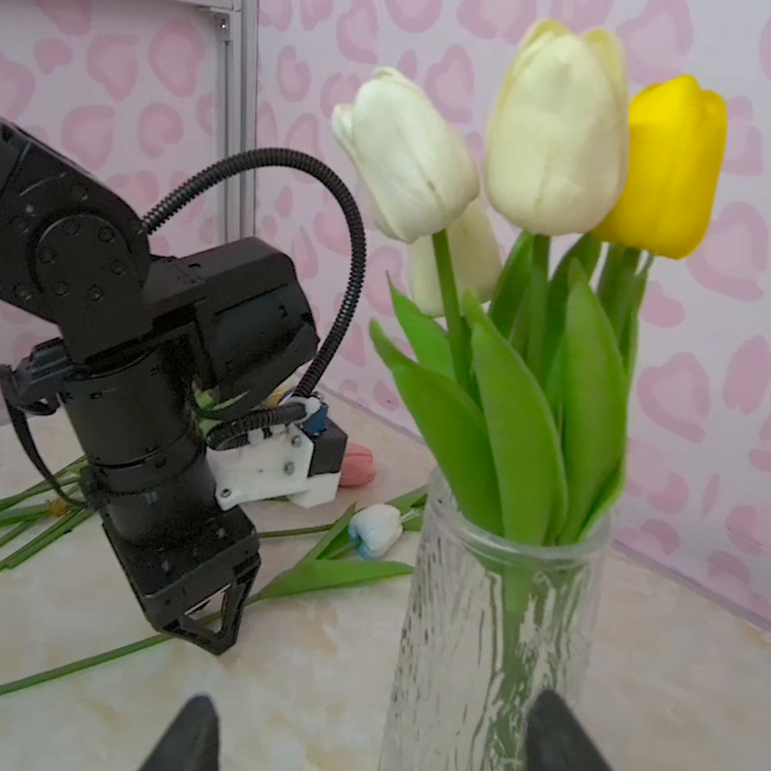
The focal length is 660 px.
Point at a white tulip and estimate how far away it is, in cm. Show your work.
Position in the image: (410, 157)
Opposite edges: (360, 174), (451, 128)
Apparent size = sqrt((451 - 360)**2 + (174 - 128)**2) = 102 px
Real size ~ 2.7 cm
Distance = focal length * real size / apparent size = 660 * 2.7 / 102 = 17.5 cm
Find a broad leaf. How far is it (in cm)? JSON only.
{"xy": [528, 459], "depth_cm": 19.5}
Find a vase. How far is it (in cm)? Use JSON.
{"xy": [502, 602], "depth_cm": 21.6}
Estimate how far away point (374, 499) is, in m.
0.575
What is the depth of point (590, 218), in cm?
15.6
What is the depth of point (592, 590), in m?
0.223
